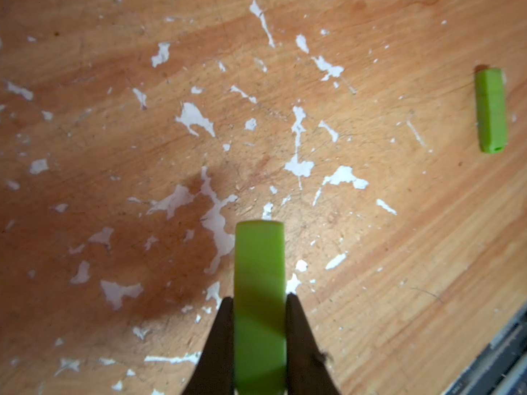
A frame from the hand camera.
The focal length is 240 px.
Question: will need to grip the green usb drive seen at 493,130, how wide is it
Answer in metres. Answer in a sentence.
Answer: The green usb drive seen at 493,130 measures 0.021 meters across.

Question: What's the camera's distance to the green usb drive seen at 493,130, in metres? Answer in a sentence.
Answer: Measured from the camera, the green usb drive seen at 493,130 is 0.178 meters away.

